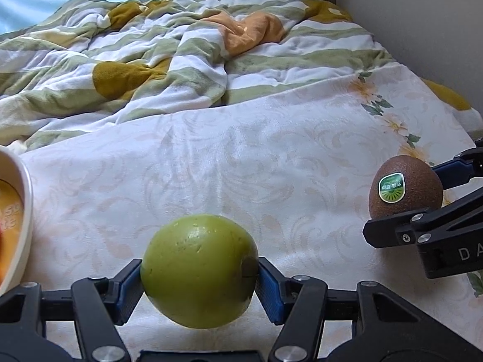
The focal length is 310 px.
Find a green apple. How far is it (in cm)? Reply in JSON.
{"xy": [200, 267], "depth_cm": 11.6}
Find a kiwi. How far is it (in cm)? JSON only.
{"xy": [405, 184], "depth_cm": 16.4}
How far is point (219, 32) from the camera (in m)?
0.644
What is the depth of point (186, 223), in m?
0.129
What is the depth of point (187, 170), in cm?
23.1
